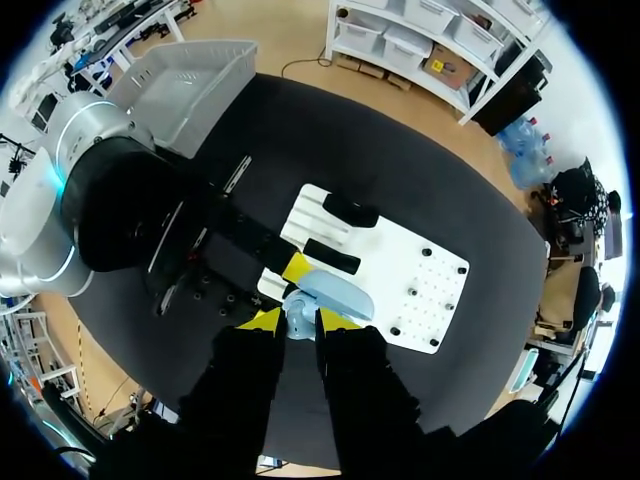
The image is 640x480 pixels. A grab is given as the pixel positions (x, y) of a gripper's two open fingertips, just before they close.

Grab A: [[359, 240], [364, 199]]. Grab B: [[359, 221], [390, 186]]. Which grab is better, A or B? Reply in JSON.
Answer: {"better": "A", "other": "finger_hits_object"}

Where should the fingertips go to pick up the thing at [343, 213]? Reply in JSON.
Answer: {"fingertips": [[340, 231], [353, 198]]}

